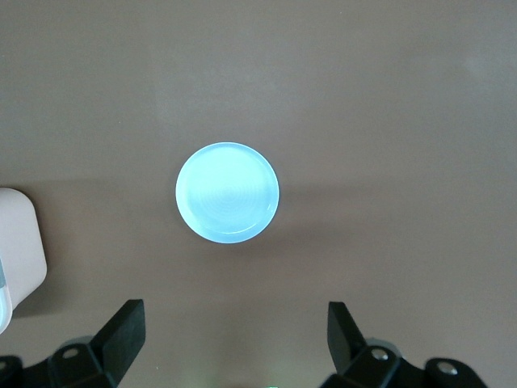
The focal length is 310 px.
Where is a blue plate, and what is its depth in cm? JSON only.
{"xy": [227, 185], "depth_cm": 57.5}
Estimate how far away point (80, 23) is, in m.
0.52
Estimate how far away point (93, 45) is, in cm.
52.4
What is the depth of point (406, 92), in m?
0.56
